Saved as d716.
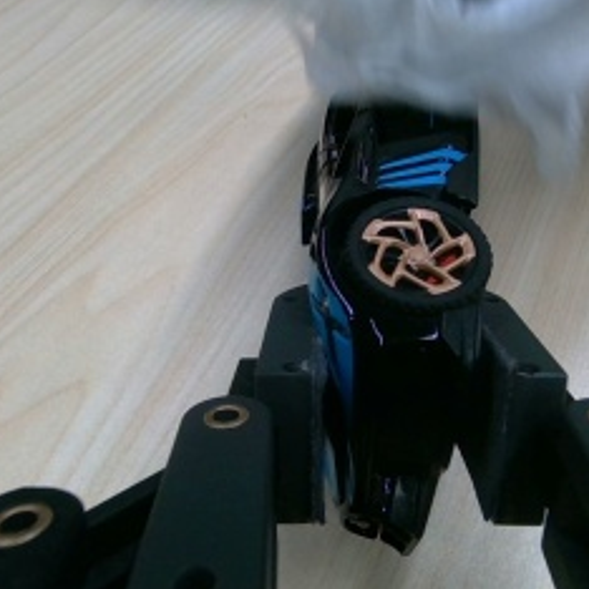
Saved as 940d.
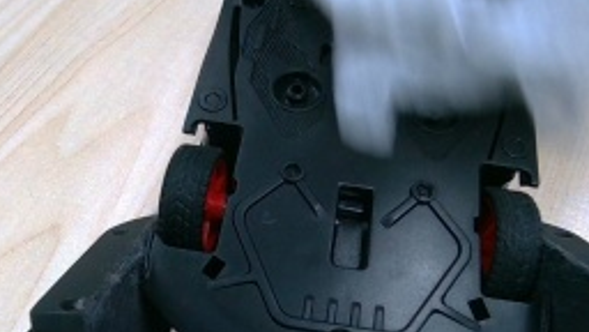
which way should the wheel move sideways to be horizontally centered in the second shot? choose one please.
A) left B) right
B
